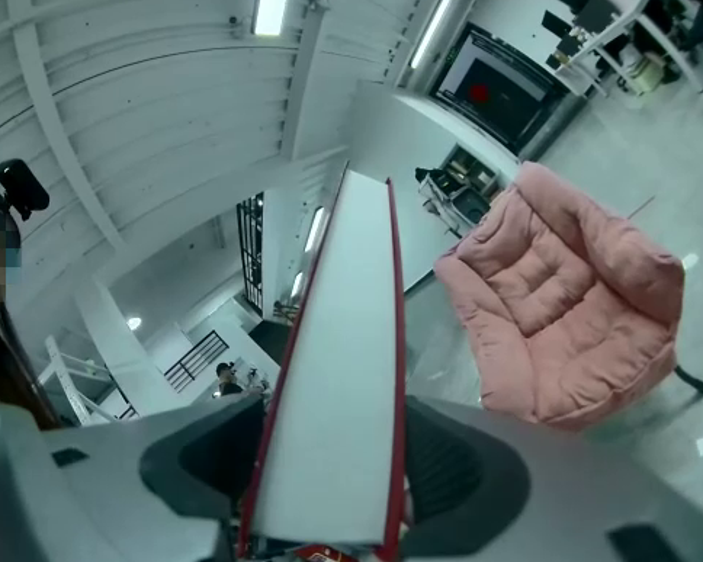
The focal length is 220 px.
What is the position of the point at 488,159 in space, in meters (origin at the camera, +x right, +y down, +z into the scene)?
(1.660, -1.452, 2.245)

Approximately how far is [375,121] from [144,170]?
2.86 metres

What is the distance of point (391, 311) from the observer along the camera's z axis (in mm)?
104

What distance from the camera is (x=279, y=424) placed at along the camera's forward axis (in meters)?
0.07

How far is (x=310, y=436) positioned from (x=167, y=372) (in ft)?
23.27

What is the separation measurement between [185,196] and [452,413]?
7.863 feet

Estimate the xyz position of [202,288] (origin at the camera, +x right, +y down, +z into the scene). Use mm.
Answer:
(-4154, 185, 5308)

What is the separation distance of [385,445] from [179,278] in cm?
582.4

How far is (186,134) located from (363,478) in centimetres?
218.7

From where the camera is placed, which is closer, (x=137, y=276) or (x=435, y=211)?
(x=435, y=211)

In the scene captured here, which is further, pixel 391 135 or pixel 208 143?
pixel 391 135

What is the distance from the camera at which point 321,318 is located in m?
0.09

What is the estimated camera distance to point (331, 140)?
2904 mm

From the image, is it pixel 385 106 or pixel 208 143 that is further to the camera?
pixel 385 106

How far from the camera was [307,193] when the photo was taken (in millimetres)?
3579

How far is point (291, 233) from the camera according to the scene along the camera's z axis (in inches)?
156.72

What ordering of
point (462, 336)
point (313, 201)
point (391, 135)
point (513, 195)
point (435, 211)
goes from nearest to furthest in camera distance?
1. point (513, 195)
2. point (462, 336)
3. point (435, 211)
4. point (391, 135)
5. point (313, 201)

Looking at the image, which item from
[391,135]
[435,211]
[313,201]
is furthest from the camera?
[313,201]

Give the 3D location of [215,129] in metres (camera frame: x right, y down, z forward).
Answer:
(-1.152, -1.343, 1.484)

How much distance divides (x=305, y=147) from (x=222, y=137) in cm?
117.5

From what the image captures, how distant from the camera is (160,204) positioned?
4.827 feet

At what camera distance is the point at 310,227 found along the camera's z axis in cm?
392.5

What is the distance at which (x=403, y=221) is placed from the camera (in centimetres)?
339.2
